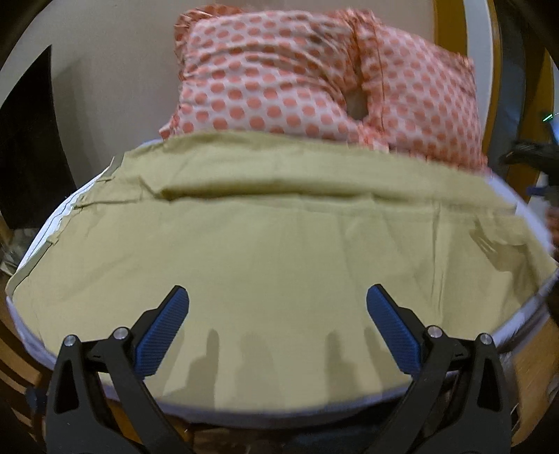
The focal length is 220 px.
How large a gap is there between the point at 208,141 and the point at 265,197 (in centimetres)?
21.5

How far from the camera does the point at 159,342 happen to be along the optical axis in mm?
70

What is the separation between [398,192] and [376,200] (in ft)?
0.14

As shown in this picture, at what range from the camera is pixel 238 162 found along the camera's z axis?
12.28 inches

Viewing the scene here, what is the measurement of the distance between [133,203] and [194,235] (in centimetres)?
13.0

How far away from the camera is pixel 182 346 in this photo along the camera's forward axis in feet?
0.39

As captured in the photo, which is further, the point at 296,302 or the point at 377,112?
the point at 377,112

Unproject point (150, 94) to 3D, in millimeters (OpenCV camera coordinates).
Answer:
(-395, -414, 477)

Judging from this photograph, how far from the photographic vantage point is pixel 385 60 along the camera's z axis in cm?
37.0

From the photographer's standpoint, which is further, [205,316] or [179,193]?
[179,193]

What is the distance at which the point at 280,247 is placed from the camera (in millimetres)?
194

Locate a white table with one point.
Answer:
(42, 238)

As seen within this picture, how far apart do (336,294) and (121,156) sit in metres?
0.52

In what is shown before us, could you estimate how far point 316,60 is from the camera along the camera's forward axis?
382 mm

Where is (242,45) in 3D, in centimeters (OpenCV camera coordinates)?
(-8.1, -41.4, 34.8)

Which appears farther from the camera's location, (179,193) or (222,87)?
(222,87)

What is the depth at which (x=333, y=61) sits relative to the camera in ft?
1.30

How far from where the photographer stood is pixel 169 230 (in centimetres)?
20.5
